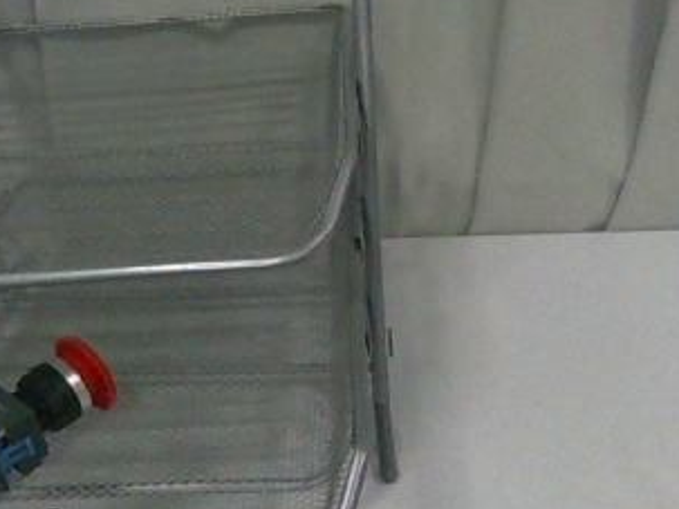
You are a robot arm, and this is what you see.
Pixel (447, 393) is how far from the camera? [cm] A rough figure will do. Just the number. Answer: 57
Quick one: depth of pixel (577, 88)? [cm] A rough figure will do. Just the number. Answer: 68
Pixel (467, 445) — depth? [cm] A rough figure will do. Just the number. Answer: 52
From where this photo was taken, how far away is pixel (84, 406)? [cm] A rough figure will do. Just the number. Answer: 38
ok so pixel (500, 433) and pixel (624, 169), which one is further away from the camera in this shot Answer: pixel (624, 169)
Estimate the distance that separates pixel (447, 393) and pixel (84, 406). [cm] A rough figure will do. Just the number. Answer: 26
